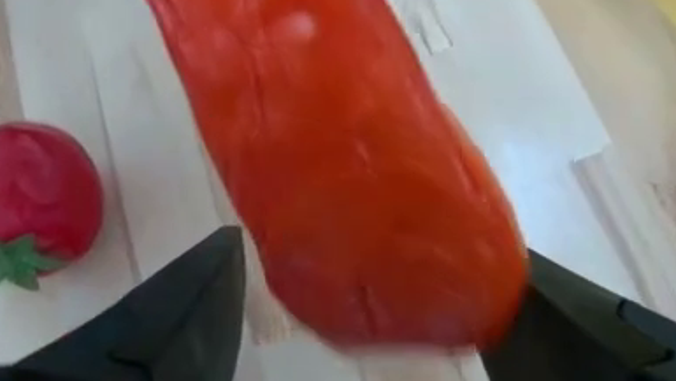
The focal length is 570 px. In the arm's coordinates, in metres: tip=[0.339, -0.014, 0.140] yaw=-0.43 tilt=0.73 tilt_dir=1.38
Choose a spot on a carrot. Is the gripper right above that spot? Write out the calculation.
Carrot: pixel (366, 190)
Spot straight below the gripper: (357, 254)
Error right in the picture ≈ 0.006 m
Error up in the picture ≈ 0.001 m
Picture right, in the arm's axes = (cos(yaw), sin(yaw)) = (cos(-0.43), sin(-0.43)) = (0.909, -0.417)
Picture up, in the arm's axes = (-sin(yaw), cos(yaw)) = (0.417, 0.909)
Move = error right * picture right + error up * picture up = 0.006 * (0.909, -0.417) + 0.001 * (0.417, 0.909) = (0.006, -0.002) m
Goal = tip + move = (0.339, -0.014) + (0.006, -0.002) = (0.345, -0.016) m
Length of the move = sqrt(0.006^2 + (-0.002)^2) = 0.006 m
Lined up (within 0.02 m)? 0.006 < 0.02, so yes
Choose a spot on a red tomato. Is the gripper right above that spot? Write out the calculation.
Red tomato: pixel (21, 208)
Spot straight below the gripper: (357, 254)
Error right in the picture ≈ -0.139 m
Error up in the picture ≈ 0.036 m
Picture right, in the arm's axes = (cos(yaw), sin(yaw)) = (cos(-0.43), sin(-0.43)) = (0.909, -0.417)
Picture up, in the arm's axes = (-sin(yaw), cos(yaw)) = (0.417, 0.909)
Move = error right * picture right + error up * picture up = -0.139 * (0.909, -0.417) + 0.036 * (0.417, 0.909) = (-0.111, 0.091) m
Goal = tip + move = (0.339, -0.014) + (-0.111, 0.091) = (0.228, 0.077) m
Length of the move = sqrt((-0.111)^2 + 0.091^2) = 0.144 m
Lined up (within 0.02 m)? 0.144 >= 0.02, so no
